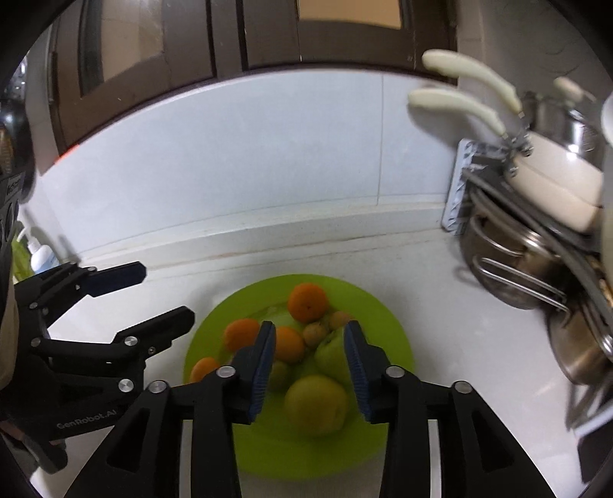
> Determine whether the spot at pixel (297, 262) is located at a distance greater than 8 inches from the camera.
yes
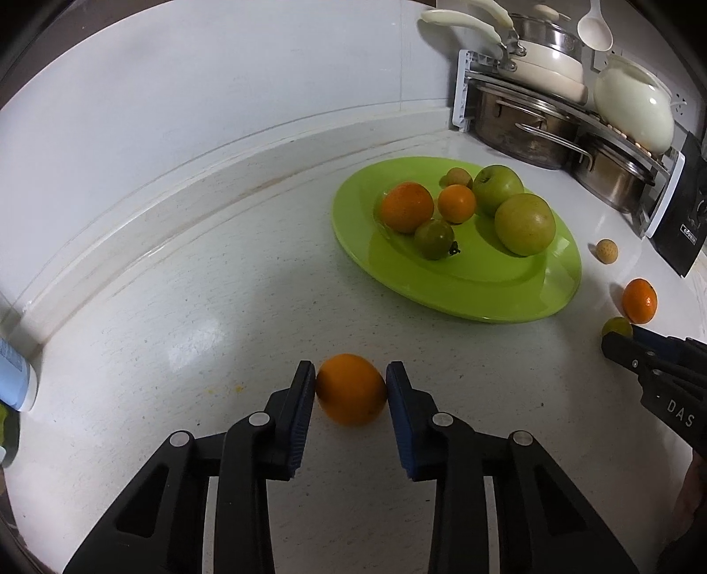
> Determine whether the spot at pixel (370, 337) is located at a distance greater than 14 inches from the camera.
no
